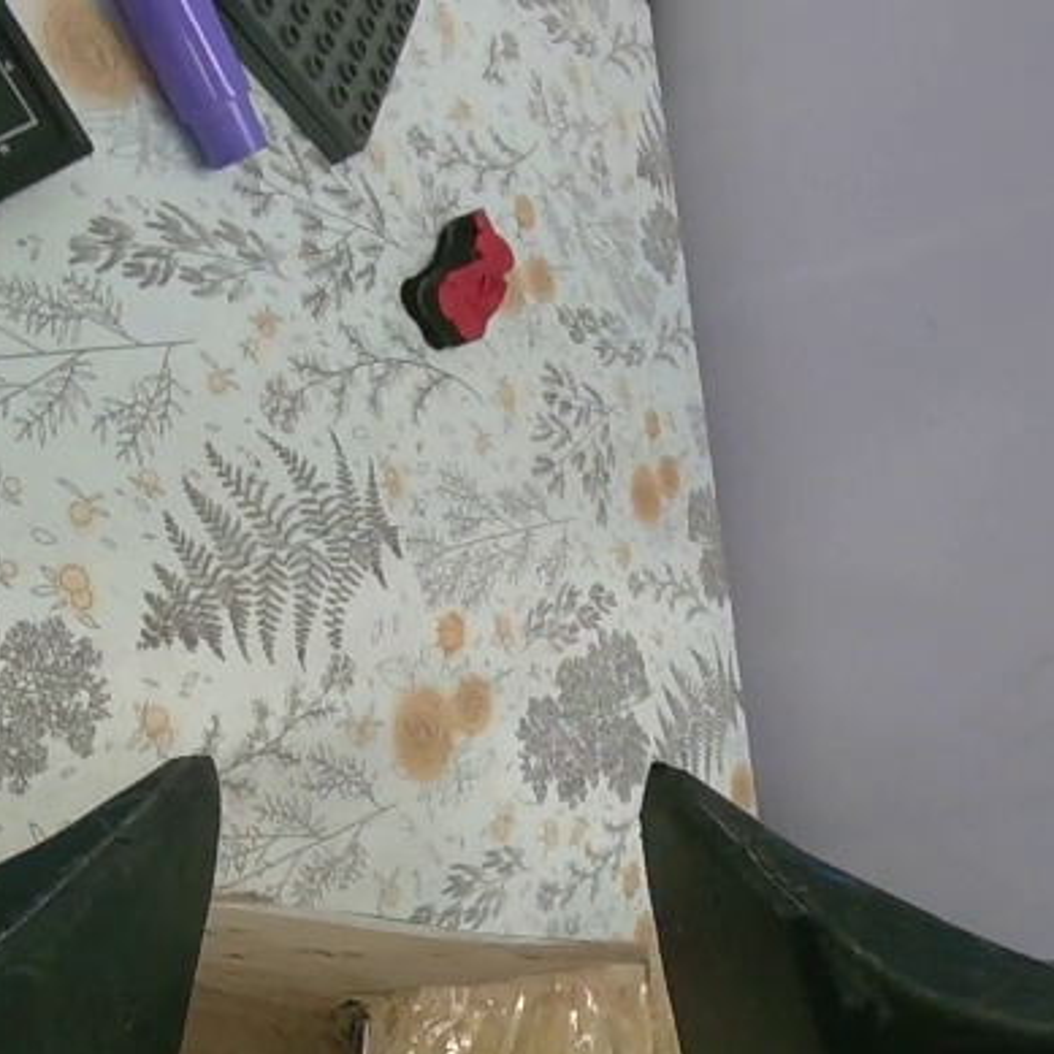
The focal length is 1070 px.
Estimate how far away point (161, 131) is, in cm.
41.6
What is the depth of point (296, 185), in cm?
47.3
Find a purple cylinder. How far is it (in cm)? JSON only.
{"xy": [185, 47], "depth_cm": 39.7}
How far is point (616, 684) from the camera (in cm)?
65.7
